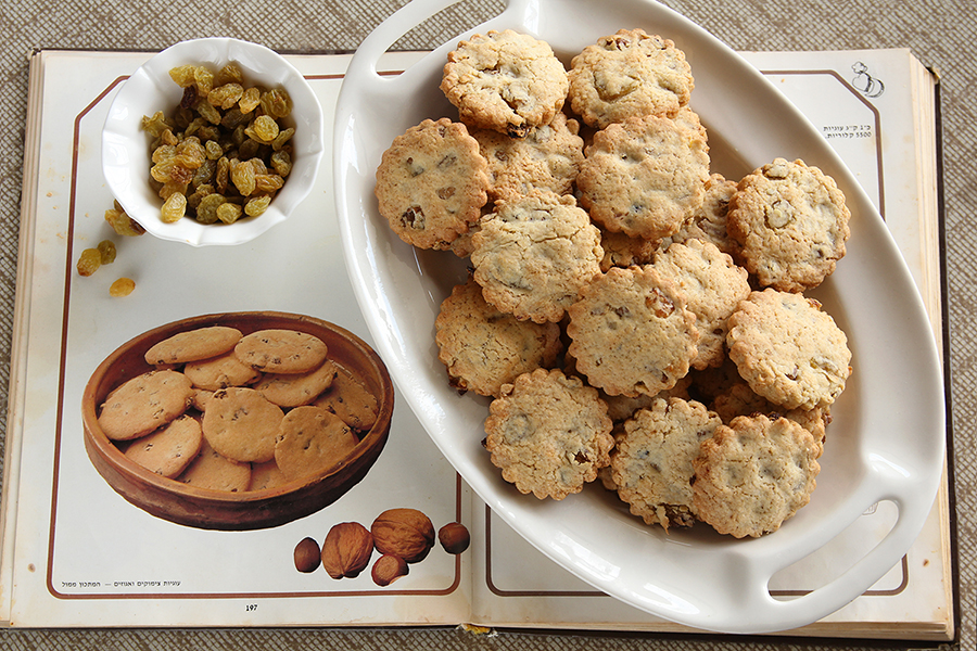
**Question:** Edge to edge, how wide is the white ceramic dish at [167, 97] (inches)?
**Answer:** 4.1 inches.

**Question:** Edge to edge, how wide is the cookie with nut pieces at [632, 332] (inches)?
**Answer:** 2.2 inches.

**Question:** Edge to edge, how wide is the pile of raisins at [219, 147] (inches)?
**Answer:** 2.8 inches.

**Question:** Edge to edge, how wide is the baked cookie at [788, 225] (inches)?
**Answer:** 2.1 inches.

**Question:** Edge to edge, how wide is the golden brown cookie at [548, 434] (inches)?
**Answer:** 2.1 inches.

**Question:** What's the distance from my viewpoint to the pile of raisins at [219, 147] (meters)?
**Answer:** 0.391 meters.

